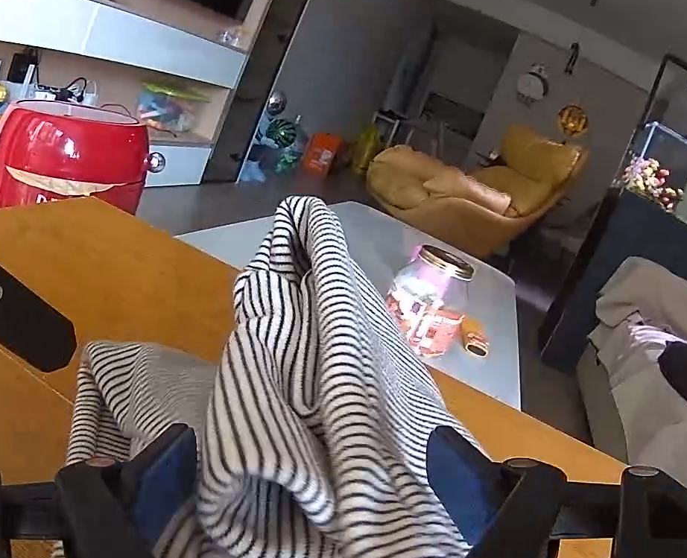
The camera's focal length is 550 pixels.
Depth estimate for the surface at (548, 247), please.
[A] 0.9 m
[B] 4.8 m
[C] 2.8 m
[D] 1.6 m
B
Tell me how far into the scene the surface at (396, 225) sits, measured from the camera.
[A] 1.7 m
[B] 0.8 m
A
depth of the surface at (616, 242) relative to the surface at (16, 109), how much more
[A] 2.7 m
[B] 0.5 m
[C] 1.6 m
[D] 0.9 m
C
Length of the straight line joining the surface at (396, 225) and the surface at (623, 322)?
[A] 0.2 m
[B] 1.0 m
[C] 2.1 m
[D] 0.4 m
B
